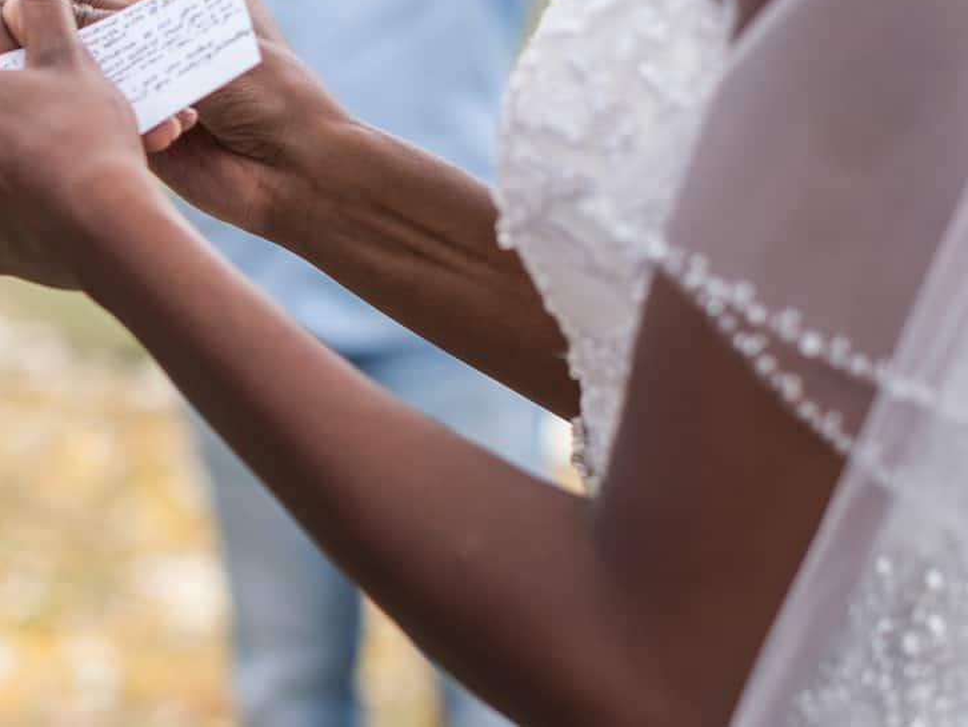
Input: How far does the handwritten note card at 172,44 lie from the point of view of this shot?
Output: That's 1108 millimeters.
